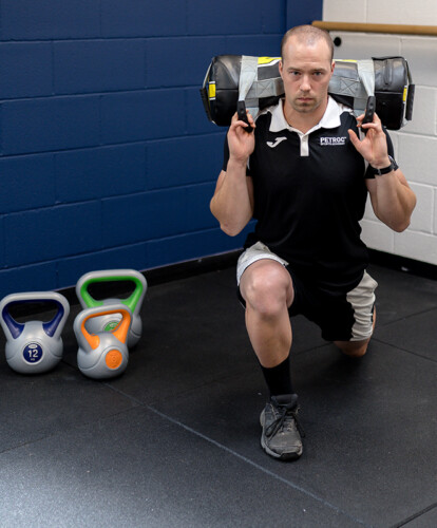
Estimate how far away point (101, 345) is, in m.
2.908
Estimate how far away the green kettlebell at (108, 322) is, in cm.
315.8
